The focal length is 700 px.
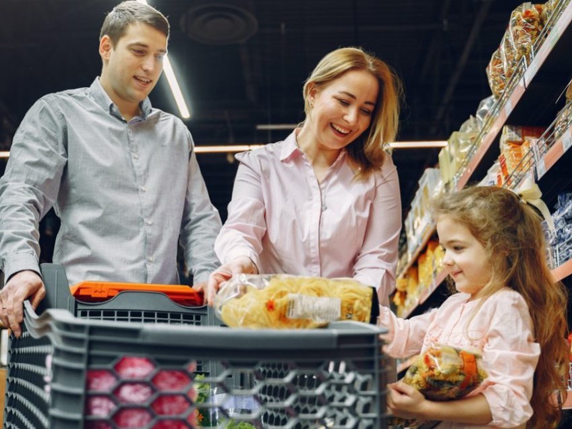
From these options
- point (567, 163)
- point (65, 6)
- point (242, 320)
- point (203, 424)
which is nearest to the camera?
point (242, 320)

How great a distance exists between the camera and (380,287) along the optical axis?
70.1 inches

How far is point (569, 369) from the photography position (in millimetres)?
2443

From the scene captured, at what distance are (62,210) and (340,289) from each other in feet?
3.15

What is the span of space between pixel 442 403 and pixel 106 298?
27.9 inches

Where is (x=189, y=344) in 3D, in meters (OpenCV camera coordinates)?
(-0.11, 0.14, 0.77)

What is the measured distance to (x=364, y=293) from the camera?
1202 millimetres

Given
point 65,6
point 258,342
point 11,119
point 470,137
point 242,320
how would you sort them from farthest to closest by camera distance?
point 11,119
point 65,6
point 470,137
point 242,320
point 258,342

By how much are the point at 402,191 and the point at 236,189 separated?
39.0ft

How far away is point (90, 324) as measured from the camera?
2.50 feet

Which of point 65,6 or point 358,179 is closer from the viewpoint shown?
point 358,179

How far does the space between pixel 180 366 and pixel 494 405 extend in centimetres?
91

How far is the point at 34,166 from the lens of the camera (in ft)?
5.73

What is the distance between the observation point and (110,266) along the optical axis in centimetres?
178

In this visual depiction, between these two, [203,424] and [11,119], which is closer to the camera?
[203,424]

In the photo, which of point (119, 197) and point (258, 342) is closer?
point (258, 342)

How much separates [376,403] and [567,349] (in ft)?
4.10

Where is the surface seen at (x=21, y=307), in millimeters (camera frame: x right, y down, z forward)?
(-517, 182, 1367)

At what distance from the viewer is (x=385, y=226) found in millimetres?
1896

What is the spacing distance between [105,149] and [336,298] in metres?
0.97

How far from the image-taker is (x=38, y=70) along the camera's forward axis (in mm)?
9625

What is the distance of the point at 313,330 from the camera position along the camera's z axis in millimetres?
809

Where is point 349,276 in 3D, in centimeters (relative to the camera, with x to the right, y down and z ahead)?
(17, 17, 191)
